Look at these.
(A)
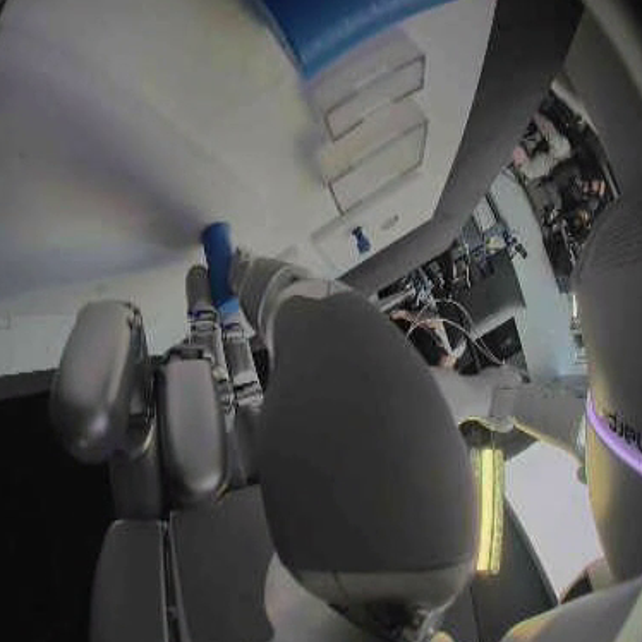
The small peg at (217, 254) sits 11.2 cm from the camera.
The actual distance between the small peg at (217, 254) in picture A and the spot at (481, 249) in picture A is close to 171.5 cm.
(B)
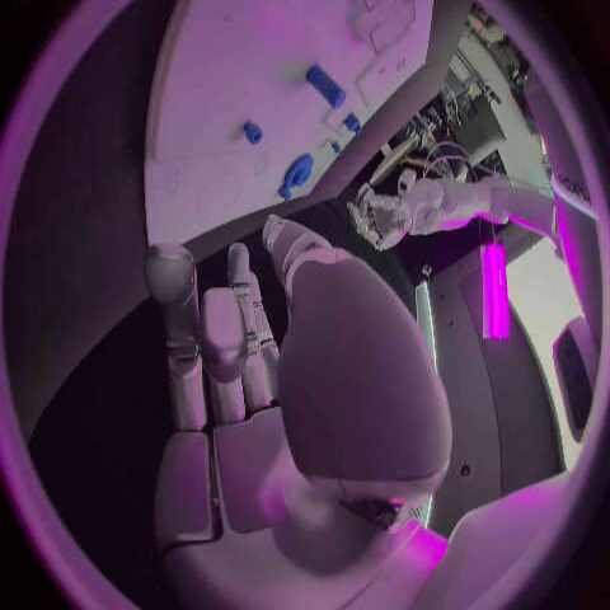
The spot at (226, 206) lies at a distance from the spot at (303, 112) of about 14.0 cm.
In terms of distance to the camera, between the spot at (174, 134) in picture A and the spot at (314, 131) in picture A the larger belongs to the spot at (314, 131) in picture A.
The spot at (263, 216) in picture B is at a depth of 36.8 cm.
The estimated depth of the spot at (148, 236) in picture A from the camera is 9.8 cm.
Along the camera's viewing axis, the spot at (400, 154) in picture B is 124.1 cm out.
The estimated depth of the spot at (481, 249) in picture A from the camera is 134.6 cm.
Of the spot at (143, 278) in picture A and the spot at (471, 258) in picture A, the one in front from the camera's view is the spot at (143, 278) in picture A.
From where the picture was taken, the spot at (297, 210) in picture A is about 16.5 cm away.
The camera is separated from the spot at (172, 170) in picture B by 10.2 cm.
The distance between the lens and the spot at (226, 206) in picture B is 21.0 cm.
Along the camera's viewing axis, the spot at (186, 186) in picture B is 12.8 cm out.
